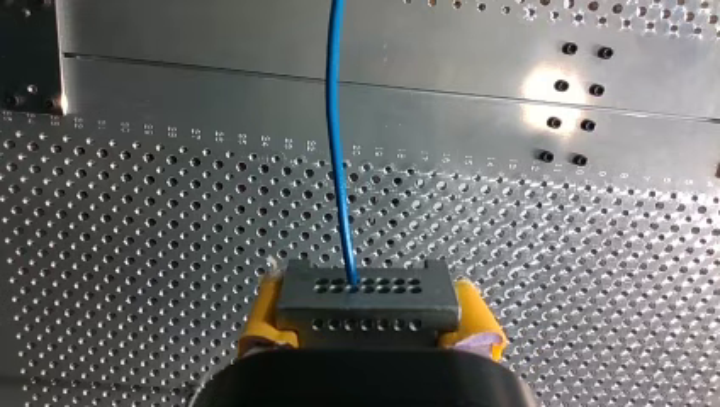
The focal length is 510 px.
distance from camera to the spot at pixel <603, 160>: 17.8 inches.
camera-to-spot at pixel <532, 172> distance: 17.9 inches.
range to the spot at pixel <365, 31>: 16.5 inches.
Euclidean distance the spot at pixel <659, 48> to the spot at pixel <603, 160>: 3.9 inches.
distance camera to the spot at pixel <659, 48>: 16.7 inches.
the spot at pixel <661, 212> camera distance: 18.5 inches.
